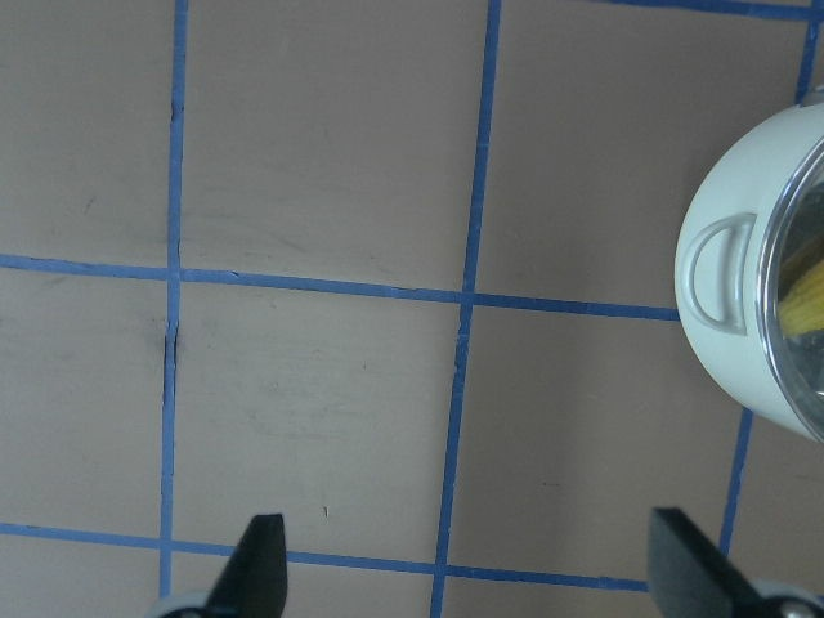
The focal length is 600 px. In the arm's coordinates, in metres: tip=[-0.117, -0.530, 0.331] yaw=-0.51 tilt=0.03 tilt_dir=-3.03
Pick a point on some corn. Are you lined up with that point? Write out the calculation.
Corn: pixel (802, 305)
Going straight down, the gripper lands at: (442, 330)
Gap right in the image: about 0.246 m
Gap up in the image: about 0.028 m
Image right, in the arm's axes = (cos(yaw), sin(yaw)) = (cos(-0.51), sin(-0.51)) = (0.873, -0.488)
Image up, in the arm's axes = (-sin(yaw), cos(yaw)) = (0.488, 0.873)
Move = gap right * image right + gap up * image up = 0.246 * (0.873, -0.488) + 0.028 * (0.488, 0.873) = (0.228, -0.096) m
New position = tip + move = (-0.117, -0.530) + (0.228, -0.096) = (0.111, -0.626) m
Distance to move = sqrt(0.228^2 + (-0.096)^2) = 0.247 m
Lined up (within 0.02 m)? 0.247 >= 0.02, so no
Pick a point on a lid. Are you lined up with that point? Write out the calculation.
Lid: pixel (791, 273)
Going straight down, the gripper lands at: (442, 330)
Gap right in the image: about 0.250 m
Gap up in the image: about 0.048 m
Image right, in the arm's axes = (cos(yaw), sin(yaw)) = (cos(-0.51), sin(-0.51)) = (0.873, -0.488)
Image up, in the arm's axes = (-sin(yaw), cos(yaw)) = (0.488, 0.873)
Move = gap right * image right + gap up * image up = 0.250 * (0.873, -0.488) + 0.048 * (0.488, 0.873) = (0.242, -0.080) m
New position = tip + move = (-0.117, -0.530) + (0.242, -0.080) = (0.125, -0.610) m
Distance to move = sqrt(0.242^2 + (-0.080)^2) = 0.255 m
Lined up (within 0.02 m)? 0.255 >= 0.02, so no
